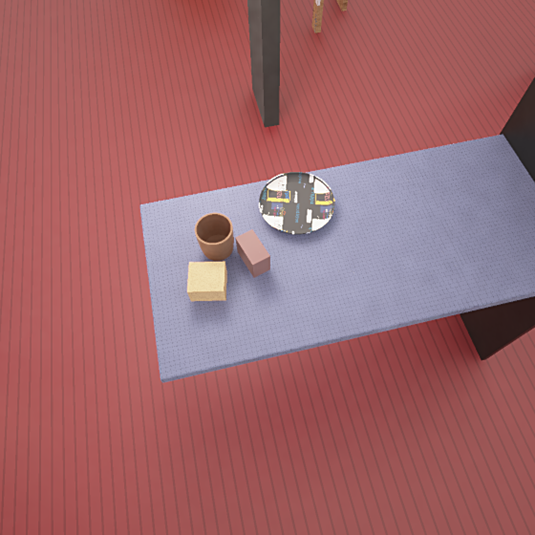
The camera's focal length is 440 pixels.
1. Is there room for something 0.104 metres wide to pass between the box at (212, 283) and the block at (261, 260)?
No
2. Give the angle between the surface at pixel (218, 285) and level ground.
Approximately 0 degrees
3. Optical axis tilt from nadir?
Approximately 28 degrees
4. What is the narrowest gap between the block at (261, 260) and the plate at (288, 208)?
Approximately 0.063 metres
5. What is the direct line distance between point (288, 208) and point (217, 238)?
Approximately 0.211 metres
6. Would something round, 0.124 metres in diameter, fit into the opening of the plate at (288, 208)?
Yes
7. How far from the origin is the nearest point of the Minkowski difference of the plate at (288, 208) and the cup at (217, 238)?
Approximately 0.100 metres
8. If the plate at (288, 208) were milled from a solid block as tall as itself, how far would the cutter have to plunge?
Approximately 0.018 metres
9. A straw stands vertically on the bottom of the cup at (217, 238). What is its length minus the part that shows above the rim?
Approximately 0.088 metres
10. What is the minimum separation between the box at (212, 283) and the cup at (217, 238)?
Approximately 0.026 metres
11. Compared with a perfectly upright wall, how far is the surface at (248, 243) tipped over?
Approximately 90 degrees
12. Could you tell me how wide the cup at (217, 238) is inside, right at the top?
Approximately 0.085 metres
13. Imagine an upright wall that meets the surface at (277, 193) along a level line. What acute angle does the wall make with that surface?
Approximately 89 degrees
